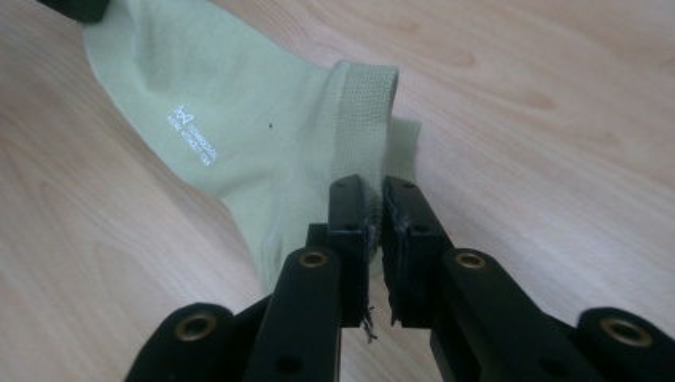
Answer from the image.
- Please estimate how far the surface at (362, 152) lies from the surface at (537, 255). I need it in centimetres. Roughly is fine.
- Approx. 12 centimetres
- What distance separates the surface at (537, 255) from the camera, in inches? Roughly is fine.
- Approx. 7 inches
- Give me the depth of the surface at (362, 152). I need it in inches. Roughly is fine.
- Approx. 4 inches
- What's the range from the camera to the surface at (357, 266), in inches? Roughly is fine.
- Approx. 3 inches
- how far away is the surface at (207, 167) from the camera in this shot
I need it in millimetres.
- Approx. 163 millimetres
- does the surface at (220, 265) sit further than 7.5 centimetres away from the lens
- Yes
